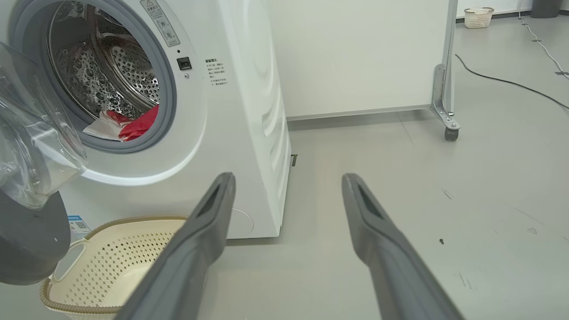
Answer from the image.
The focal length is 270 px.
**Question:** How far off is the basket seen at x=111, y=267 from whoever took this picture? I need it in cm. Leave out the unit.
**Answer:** 65.0

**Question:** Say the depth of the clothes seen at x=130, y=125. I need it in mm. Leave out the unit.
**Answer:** 628

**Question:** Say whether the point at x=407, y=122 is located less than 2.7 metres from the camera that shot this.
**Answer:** yes

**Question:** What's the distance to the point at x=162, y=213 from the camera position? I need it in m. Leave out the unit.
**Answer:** 0.674

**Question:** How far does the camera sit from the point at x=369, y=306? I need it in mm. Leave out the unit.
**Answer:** 542

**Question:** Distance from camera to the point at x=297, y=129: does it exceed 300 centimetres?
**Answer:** no

